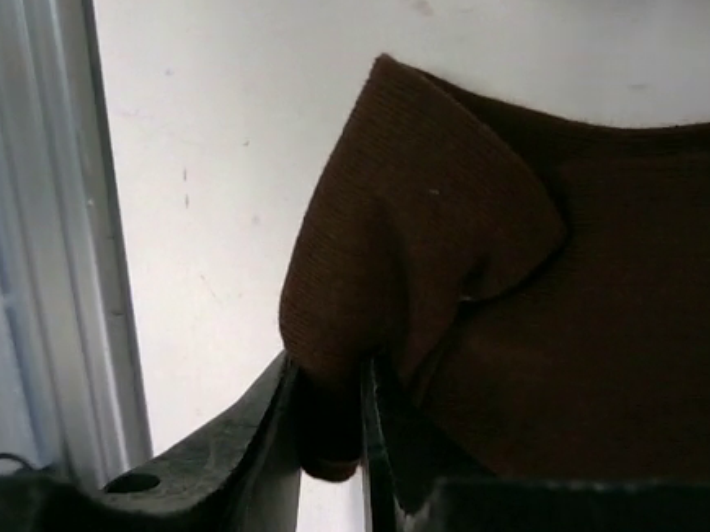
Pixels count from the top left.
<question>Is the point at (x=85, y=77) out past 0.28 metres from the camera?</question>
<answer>no</answer>
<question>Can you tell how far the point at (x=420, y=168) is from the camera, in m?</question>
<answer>0.129</answer>
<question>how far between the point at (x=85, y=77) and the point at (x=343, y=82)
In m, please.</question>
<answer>0.098</answer>
